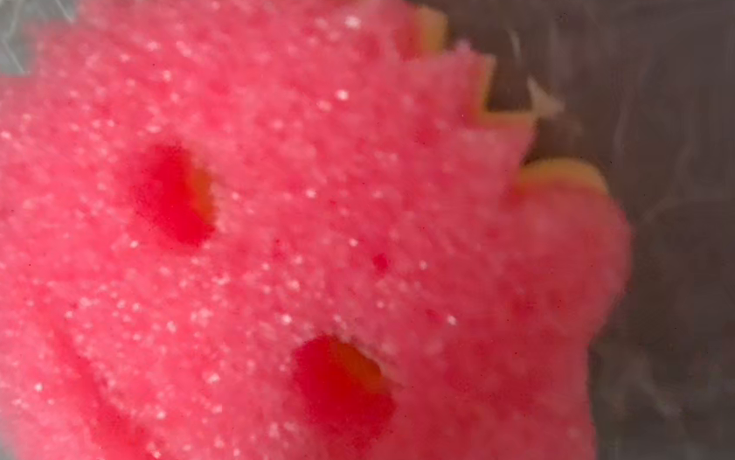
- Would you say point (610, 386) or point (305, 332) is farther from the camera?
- Point (610, 386).
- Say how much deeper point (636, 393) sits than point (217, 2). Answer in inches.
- Around 1 inch.
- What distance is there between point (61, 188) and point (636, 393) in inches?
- Around 4 inches.
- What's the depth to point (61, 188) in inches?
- Around 4 inches.
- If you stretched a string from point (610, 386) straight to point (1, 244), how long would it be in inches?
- Around 4 inches.
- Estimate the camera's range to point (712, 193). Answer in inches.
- Around 4 inches.
